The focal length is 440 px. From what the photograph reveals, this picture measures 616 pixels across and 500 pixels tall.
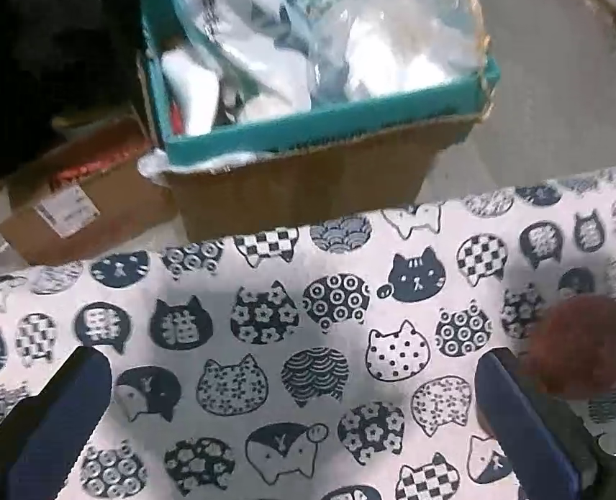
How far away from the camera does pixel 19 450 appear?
66mm

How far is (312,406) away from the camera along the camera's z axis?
0.26 meters

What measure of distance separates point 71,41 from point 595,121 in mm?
1118

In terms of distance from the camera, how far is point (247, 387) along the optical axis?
254 mm

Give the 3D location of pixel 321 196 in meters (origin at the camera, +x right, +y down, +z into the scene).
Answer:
(0.015, -0.060, 0.492)

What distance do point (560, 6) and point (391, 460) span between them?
5.067 feet

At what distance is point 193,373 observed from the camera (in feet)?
0.83

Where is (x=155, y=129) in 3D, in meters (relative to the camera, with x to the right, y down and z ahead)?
(-0.149, -0.116, 0.401)

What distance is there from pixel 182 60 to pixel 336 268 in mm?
308

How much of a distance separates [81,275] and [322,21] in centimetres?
31.8

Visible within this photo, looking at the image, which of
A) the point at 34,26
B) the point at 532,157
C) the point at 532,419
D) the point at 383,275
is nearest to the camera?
the point at 532,419

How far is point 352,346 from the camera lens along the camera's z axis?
27.1 cm

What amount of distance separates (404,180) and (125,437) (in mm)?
436

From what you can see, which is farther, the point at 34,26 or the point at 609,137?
the point at 609,137

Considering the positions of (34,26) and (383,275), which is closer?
(383,275)

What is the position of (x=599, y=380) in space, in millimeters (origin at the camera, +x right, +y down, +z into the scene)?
(178, 82, 219)

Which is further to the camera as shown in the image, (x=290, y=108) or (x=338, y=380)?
(x=290, y=108)

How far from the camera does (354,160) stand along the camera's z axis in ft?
1.48

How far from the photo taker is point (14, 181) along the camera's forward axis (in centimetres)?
62.5

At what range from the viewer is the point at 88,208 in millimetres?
589

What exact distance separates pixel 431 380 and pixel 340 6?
339mm

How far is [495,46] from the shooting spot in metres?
1.01

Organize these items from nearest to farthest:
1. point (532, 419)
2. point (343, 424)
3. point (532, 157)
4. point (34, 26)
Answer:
point (532, 419) < point (343, 424) < point (34, 26) < point (532, 157)
